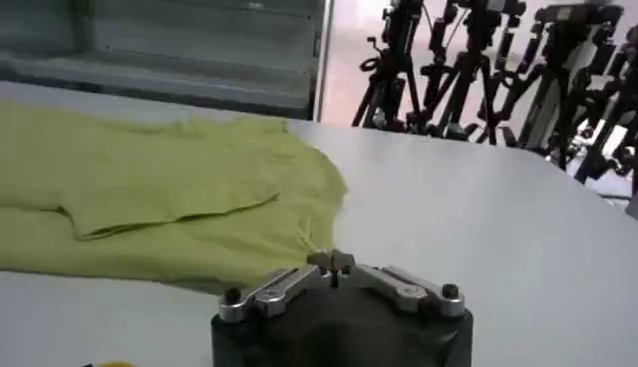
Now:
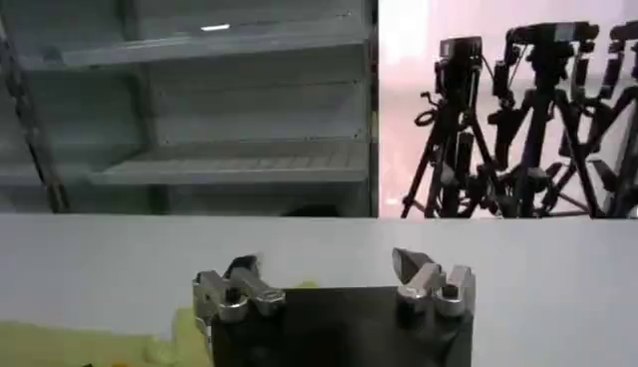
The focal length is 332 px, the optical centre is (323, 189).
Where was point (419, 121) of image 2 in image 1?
[364, 66]
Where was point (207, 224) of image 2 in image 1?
[142, 105]
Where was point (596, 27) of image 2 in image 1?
[524, 5]
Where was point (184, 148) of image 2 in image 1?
[126, 56]
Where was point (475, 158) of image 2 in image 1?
[404, 103]
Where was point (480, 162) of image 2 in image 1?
[410, 110]
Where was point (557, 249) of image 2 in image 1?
[430, 153]
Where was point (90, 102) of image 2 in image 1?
out of view
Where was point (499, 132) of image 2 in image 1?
[430, 84]
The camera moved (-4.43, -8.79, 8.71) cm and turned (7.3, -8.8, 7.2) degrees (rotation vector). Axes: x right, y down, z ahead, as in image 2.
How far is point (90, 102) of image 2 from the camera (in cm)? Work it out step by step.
In image 1: out of view, so can't triangulate
Depth by eye ≈ 108.4 cm
